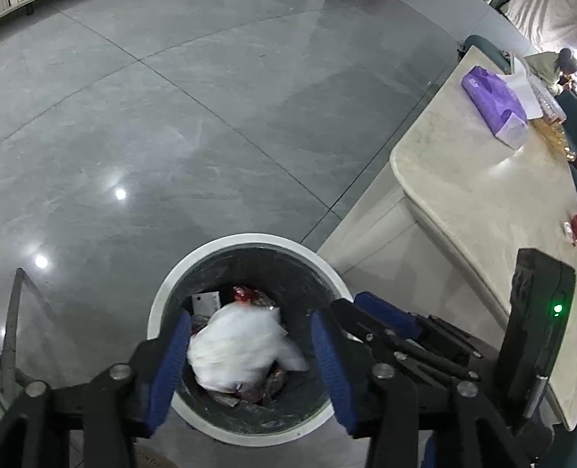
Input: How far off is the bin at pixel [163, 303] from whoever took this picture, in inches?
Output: 11.0 in, roughly.
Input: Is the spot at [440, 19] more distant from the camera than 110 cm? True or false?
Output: true
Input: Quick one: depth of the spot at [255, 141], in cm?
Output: About 75.6 cm from the camera.
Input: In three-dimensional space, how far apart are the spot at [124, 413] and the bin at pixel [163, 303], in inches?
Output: 9.2 in
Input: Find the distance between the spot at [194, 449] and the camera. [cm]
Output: 41.6 cm or so.
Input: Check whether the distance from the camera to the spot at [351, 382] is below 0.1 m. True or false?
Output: true
